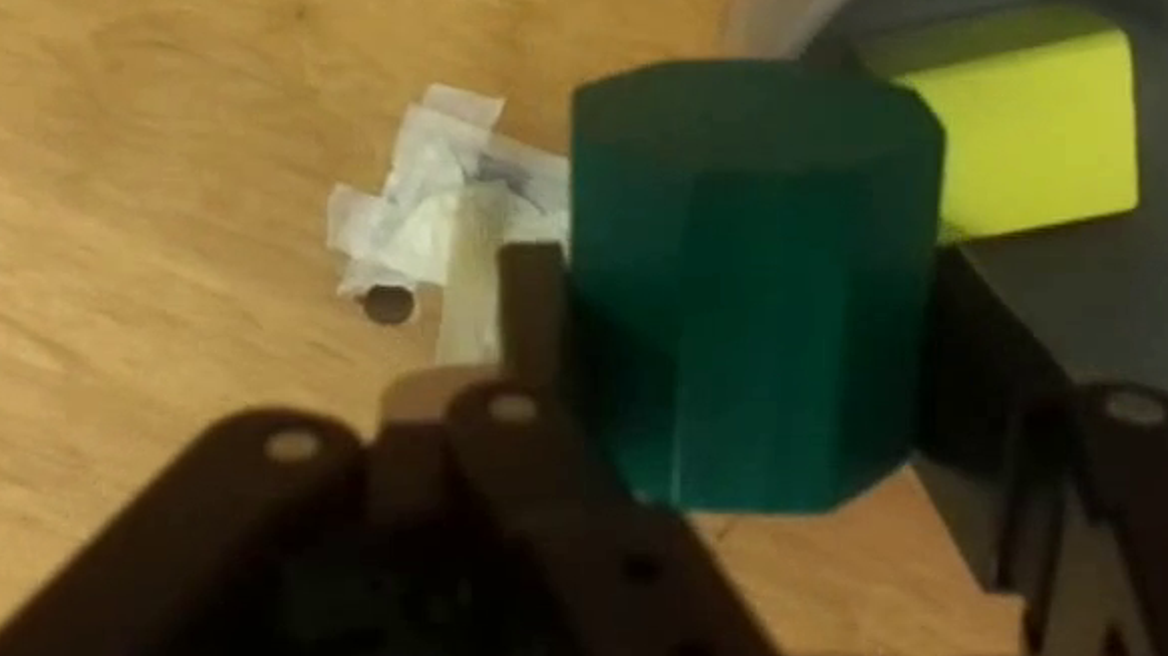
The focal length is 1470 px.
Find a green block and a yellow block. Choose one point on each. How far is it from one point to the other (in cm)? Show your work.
Green block: pixel (753, 163), depth: about 14.0 cm
Yellow block: pixel (1022, 73), depth: about 18.8 cm
Offset in the image plane: about 4.5 cm
Depth offset = 18.8 - 14.0 = 4.8 cm
Distance = sqrt(offset in the image plane^2 + depth offset^2) = sqrt(4.5^2 + 4.8^2) = 6.6 cm
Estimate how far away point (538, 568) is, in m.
0.097
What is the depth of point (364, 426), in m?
0.277
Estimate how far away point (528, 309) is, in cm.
14.8
